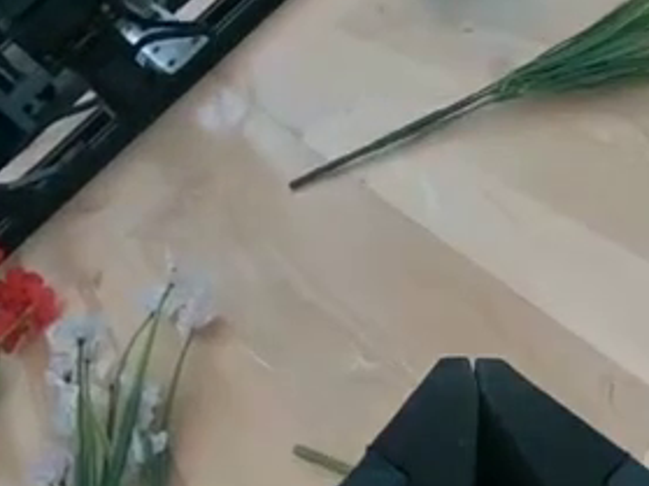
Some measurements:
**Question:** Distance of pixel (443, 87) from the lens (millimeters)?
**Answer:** 497

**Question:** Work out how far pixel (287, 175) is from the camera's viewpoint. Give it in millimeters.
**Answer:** 537

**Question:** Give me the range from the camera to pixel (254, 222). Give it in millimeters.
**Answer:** 522

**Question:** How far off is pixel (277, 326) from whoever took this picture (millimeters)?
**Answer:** 440

